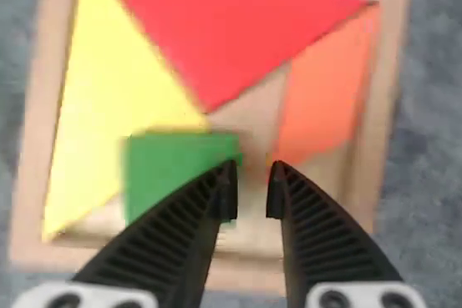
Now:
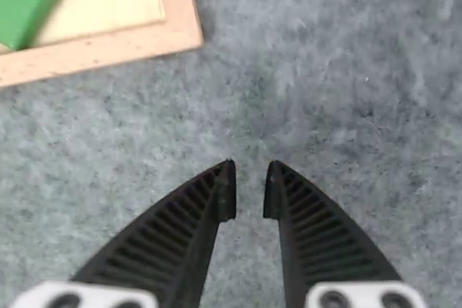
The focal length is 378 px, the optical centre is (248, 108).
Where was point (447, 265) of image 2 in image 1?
out of view
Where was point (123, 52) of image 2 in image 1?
[271, 286]
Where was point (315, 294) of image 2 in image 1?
on the gripper
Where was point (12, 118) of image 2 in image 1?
hidden
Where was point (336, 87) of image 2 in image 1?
out of view
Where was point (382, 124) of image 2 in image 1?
out of view
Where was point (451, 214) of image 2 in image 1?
out of view
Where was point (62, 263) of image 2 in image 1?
out of view
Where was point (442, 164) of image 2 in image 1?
out of view
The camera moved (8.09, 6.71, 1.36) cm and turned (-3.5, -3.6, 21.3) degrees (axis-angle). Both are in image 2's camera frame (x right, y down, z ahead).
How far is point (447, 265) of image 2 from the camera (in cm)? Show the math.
Match in image 1: out of view, so can't triangulate
Depth ≈ 15.2 cm
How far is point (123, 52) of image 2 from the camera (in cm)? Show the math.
Match in image 1: (271, 286)
Lens distortion: small
Corrected for the turn = (271, 286) rotated by (3.5, 3.6, -21.3) degrees = (352, 236)
Shift in x = 352 - 123 = 229 px
Pixels from centre = 352 - 248 = 104 px
Depth = (focal length * move right - pixels from centre * move ahead) / shift = (378 * 8.09 - 104 * 1.36) / 229 = (3058.02 - 141.44) / 229 = 2916.58 / 229 = 12.7 cm
